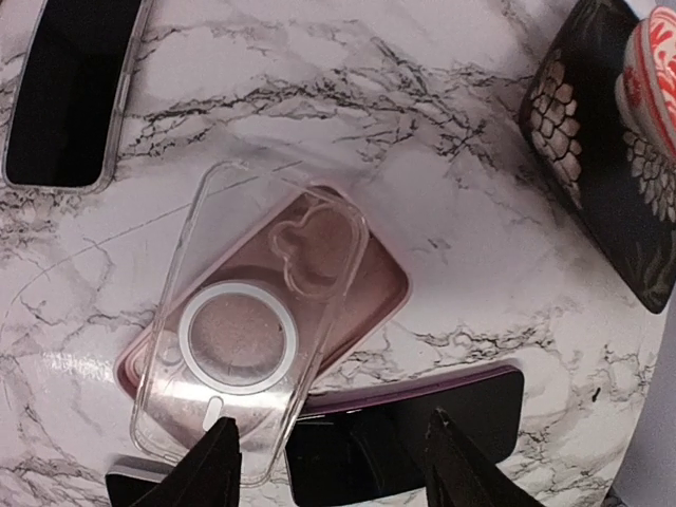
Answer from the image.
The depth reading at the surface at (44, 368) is 0.160 m.
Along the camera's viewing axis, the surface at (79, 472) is 0.166 m out.
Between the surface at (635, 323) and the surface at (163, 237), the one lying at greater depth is the surface at (635, 323).
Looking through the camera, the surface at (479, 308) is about 0.191 m away.
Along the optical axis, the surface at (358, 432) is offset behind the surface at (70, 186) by 0.029 m.
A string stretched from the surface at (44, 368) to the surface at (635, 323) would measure 0.413 m.
